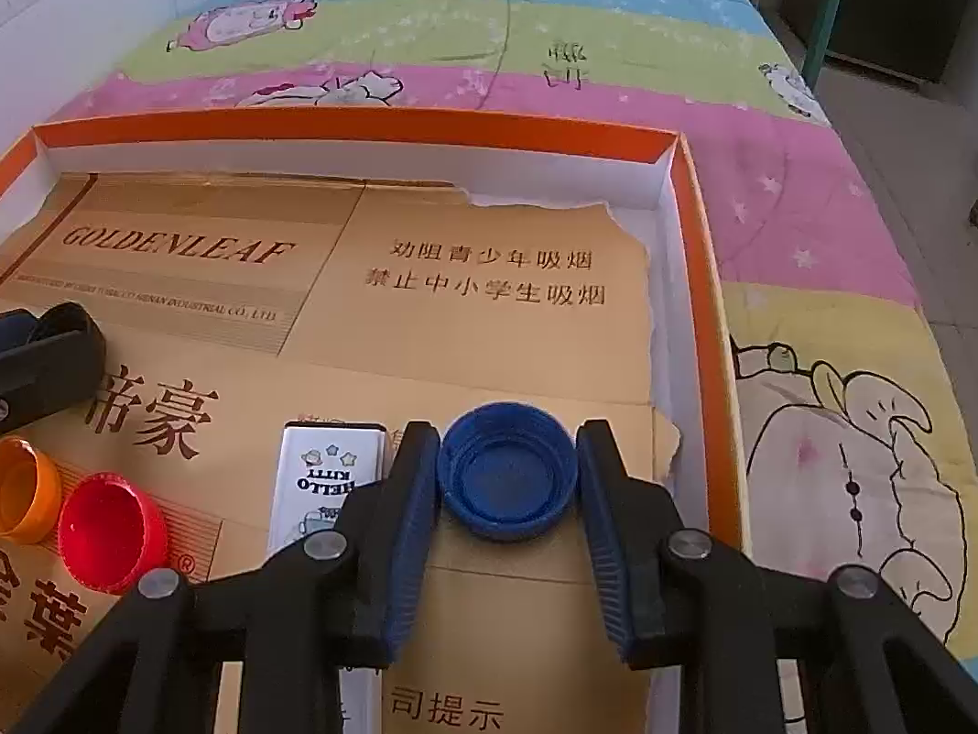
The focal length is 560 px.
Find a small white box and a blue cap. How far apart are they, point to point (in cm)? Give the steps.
Small white box: at (327, 460), depth ≈ 11.7 cm
Blue cap: at (505, 460), depth ≈ 12.3 cm
Gap in the image plane ≈ 4.0 cm
Depth gap = 12.3 - 11.7 = 0.6 cm
Total distance = sqrt(gap in the image plane^2 + depth gap^2) = sqrt(4.0^2 + 0.6^2) = 4.0 cm
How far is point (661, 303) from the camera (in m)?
0.166
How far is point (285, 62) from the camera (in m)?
0.293
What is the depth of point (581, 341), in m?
0.158
